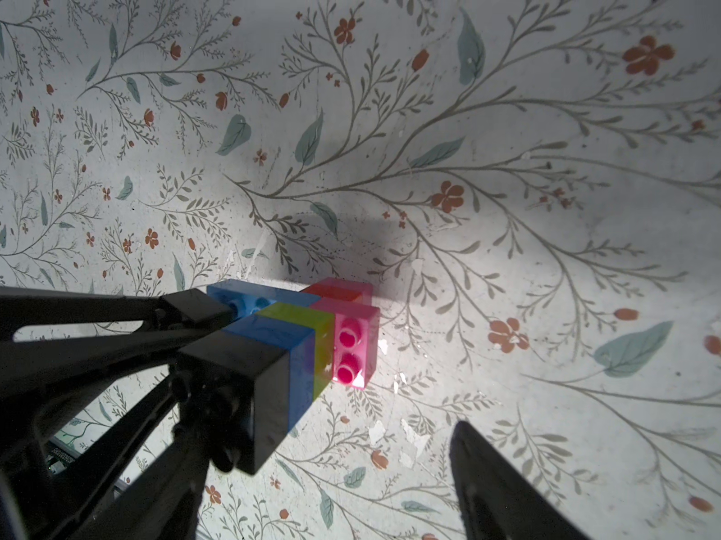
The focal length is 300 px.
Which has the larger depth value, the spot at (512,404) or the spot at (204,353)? the spot at (512,404)
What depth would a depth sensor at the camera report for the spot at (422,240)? ~17.6 cm
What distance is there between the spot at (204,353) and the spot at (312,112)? ~15.0 cm
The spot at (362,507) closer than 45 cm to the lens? yes
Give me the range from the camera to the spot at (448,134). ~16.3 cm
